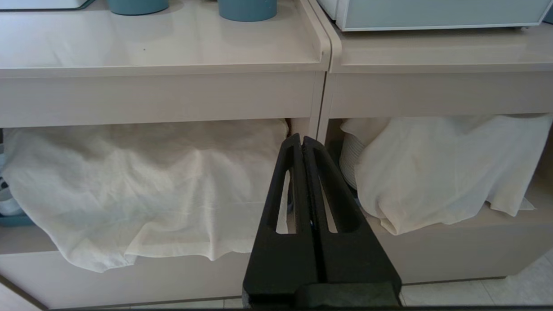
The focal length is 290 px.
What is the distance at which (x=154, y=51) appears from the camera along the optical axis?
0.454 metres

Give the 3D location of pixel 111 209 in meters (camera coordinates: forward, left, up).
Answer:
(0.739, 0.420, -0.138)

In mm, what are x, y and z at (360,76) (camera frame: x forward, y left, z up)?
(453, -132, 123)

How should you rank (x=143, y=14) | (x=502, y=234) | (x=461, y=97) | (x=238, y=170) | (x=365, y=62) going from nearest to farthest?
(x=365, y=62) < (x=461, y=97) < (x=143, y=14) < (x=238, y=170) < (x=502, y=234)

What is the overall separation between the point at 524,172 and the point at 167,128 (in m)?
0.944

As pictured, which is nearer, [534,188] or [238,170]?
[238,170]

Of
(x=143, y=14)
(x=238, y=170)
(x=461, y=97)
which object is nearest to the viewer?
(x=461, y=97)

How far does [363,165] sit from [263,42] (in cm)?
41.0

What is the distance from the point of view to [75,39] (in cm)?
48.0

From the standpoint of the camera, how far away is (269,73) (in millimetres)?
439

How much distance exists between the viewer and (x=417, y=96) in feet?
1.596

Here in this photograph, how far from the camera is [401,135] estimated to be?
0.682 meters

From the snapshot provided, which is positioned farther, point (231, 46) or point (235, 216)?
point (235, 216)

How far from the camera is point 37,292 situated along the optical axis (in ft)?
2.839

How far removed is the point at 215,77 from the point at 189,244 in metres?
0.479

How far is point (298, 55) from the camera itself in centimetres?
45.0

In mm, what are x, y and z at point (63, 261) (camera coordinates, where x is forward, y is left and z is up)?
(763, 564, -280)

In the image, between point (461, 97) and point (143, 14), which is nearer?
point (461, 97)

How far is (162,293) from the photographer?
944 mm

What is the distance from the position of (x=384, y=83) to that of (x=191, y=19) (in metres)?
0.377

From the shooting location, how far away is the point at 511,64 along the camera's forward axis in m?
0.456

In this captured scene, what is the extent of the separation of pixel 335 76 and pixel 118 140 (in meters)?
0.547

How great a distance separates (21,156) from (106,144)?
0.214 meters
